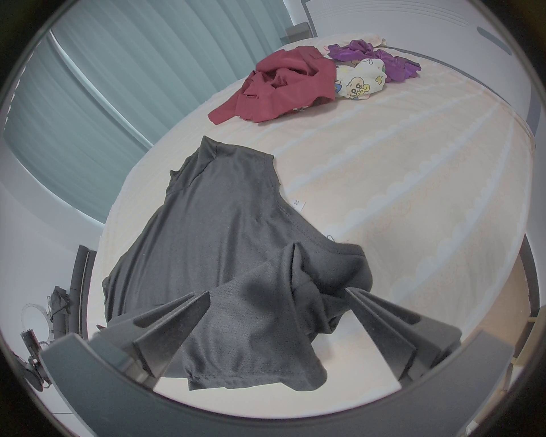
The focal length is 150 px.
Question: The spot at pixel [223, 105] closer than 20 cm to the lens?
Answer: No

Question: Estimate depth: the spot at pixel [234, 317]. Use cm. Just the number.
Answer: 11.9

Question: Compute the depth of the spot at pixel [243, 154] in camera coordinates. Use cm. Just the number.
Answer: 23.4

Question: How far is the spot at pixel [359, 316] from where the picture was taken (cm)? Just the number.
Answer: 6.9

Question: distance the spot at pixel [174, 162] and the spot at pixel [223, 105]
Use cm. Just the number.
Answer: 23.1

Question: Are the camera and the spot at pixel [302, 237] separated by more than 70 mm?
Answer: Yes

